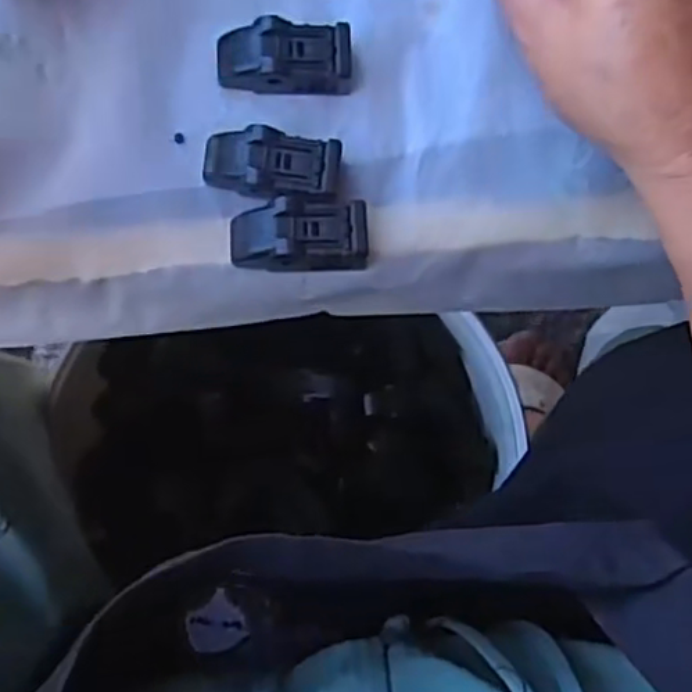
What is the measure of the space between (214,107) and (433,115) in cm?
8.3

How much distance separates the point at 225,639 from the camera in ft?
1.019

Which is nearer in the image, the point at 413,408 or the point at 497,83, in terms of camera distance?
the point at 497,83

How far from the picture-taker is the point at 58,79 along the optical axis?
32.2cm

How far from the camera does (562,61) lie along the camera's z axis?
0.934 ft

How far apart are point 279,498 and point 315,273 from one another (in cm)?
23.4

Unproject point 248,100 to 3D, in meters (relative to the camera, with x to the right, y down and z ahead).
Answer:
(-0.036, -0.093, 0.323)

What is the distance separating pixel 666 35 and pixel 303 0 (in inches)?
5.52

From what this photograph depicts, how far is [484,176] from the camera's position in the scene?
0.322 m

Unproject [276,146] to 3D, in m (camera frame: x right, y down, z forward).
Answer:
(-0.024, -0.073, 0.308)

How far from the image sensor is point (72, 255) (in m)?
0.312

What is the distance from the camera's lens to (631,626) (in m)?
0.215

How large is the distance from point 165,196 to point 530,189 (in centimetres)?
13.8

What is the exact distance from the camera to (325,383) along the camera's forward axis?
0.533 m

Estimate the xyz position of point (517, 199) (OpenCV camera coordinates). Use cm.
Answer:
(6.8, -5.7, 32.2)

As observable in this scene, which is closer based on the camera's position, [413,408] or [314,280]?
[314,280]

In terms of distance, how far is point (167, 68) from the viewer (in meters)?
0.323

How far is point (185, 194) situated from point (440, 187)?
9.5 cm

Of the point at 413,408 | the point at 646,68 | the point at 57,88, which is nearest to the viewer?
the point at 646,68

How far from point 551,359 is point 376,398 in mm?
319

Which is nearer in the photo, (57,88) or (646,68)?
(646,68)

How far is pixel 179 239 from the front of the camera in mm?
317

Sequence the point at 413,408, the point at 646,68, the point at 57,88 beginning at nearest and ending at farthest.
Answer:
the point at 646,68, the point at 57,88, the point at 413,408
